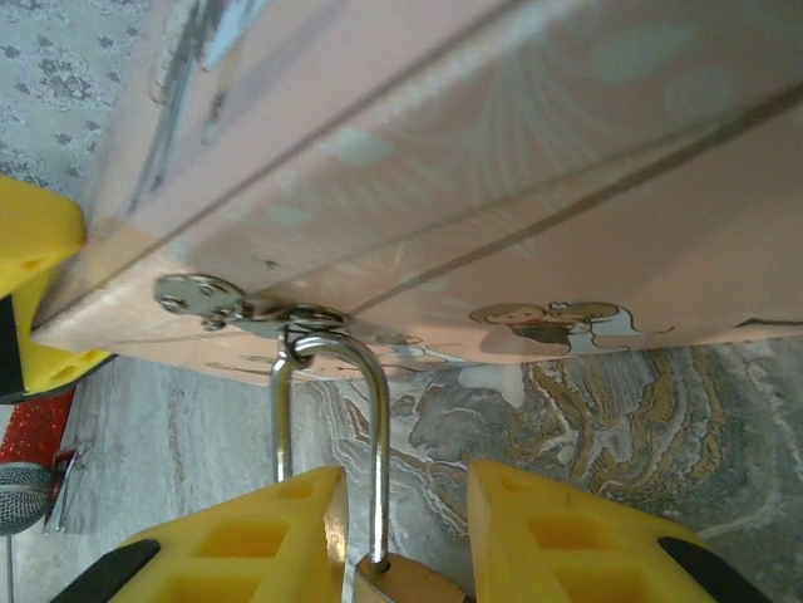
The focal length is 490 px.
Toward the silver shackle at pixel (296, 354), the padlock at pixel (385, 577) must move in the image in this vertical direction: up.
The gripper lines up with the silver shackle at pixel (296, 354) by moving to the left.
